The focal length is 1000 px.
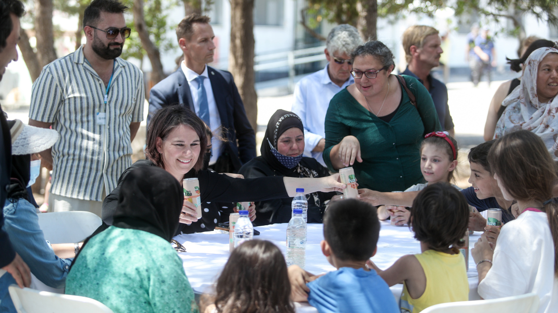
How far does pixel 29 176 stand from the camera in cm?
531

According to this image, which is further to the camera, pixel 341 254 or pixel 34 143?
pixel 34 143

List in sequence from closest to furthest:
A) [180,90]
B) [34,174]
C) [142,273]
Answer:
[142,273]
[34,174]
[180,90]

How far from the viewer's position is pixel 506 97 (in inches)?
317

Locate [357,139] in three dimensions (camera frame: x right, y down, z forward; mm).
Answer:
(554, -120, 7094)

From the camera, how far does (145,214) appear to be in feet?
12.8

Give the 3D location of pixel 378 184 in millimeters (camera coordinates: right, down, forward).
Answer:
(720, 202, 7230)

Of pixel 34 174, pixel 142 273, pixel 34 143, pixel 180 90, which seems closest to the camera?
pixel 142 273

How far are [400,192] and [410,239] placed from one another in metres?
0.51

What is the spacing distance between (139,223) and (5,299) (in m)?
0.73

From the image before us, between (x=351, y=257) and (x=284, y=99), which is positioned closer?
(x=351, y=257)

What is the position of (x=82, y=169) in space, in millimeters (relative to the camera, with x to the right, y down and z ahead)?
(-1467, 95, 7477)

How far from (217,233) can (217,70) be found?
3.16 m

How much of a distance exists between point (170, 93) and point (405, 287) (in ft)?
15.1

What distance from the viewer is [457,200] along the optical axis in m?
4.16

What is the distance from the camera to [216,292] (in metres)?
3.66

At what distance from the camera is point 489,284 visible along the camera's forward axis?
14.4 ft

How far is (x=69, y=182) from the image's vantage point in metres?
7.48

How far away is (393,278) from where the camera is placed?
417 centimetres

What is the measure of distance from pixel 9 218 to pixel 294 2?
37078mm

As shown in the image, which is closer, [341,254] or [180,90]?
[341,254]

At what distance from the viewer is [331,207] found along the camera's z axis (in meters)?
3.97

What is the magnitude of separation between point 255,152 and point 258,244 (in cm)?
602
